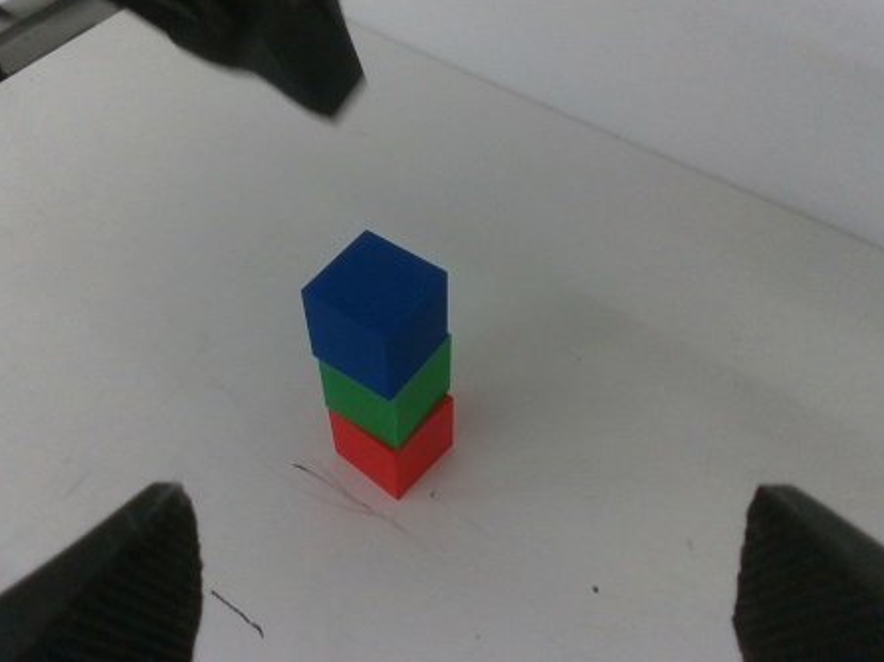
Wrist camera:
- the blue cube at (375, 298) width, estimated (mm): 70
- the blue cube at (375, 298) camera range (mm): 417
- range to the green cube at (389, 417) (mm): 454
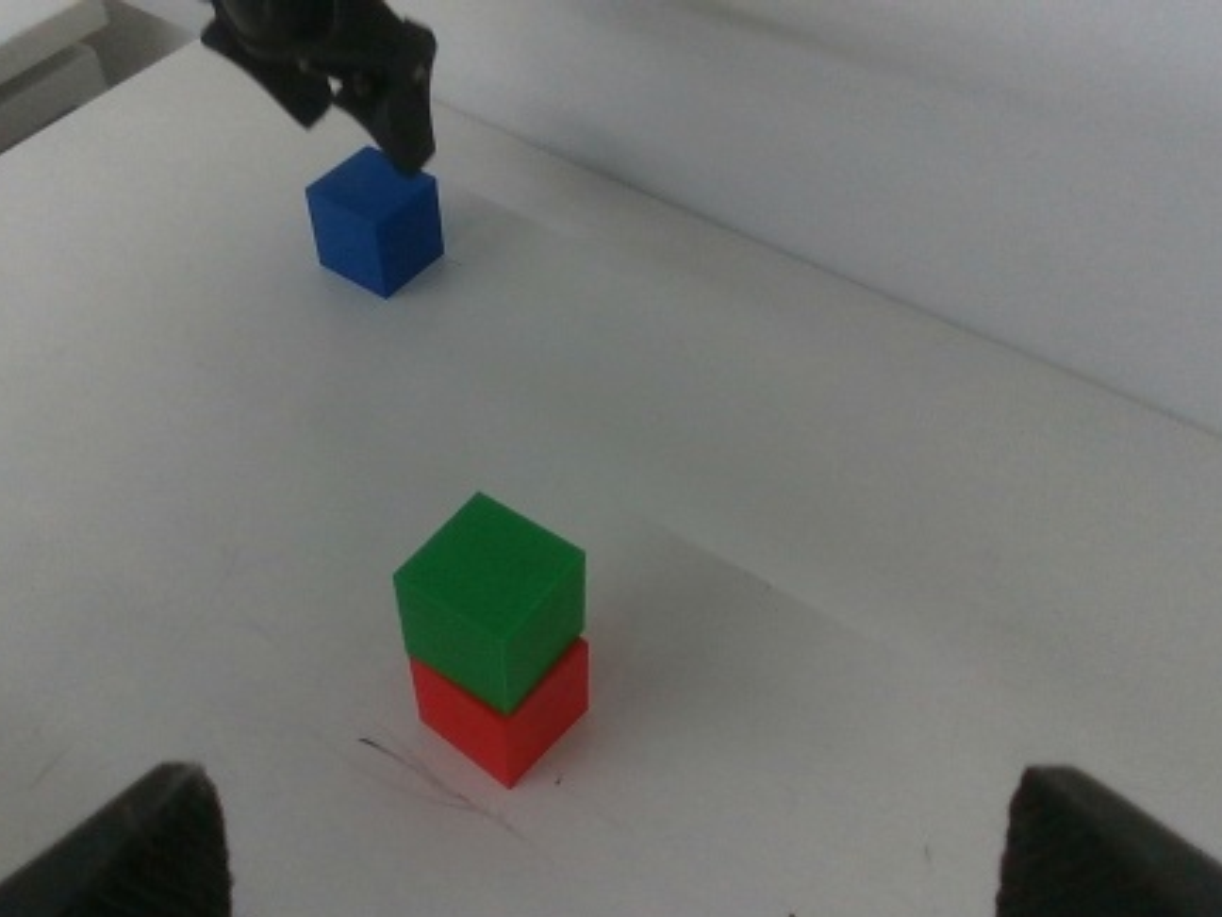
- the green cube at (490, 578) width, estimated (mm): 68
- the blue cube at (377, 230) camera range (mm): 661
- range to the green cube at (490, 578) (mm): 448
